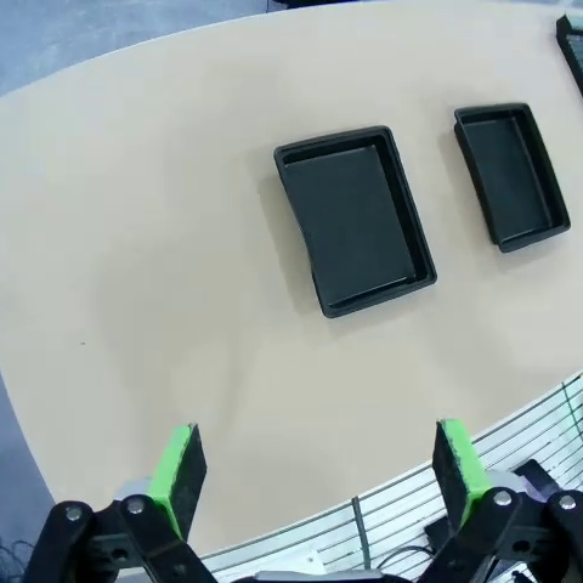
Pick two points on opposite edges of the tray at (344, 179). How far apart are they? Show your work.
Real span ≈ 19.2 cm
Opposite edges: (329, 135), (382, 302)
Span in pixels = √((382 − 329)² + (302 − 135)²) = 175 px
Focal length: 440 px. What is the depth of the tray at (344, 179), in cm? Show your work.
Distance from the camera = focal length × real span ÷ span in pixels = 440 × 19.2 ÷ 175 = 48.3 cm
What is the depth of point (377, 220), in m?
0.50
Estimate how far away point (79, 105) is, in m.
0.42
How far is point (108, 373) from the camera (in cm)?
42.1
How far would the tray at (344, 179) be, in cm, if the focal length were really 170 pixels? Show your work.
Distance from the camera = focal length × real span ÷ span in pixels = 170 × 19.2 ÷ 175 = 18.7 cm
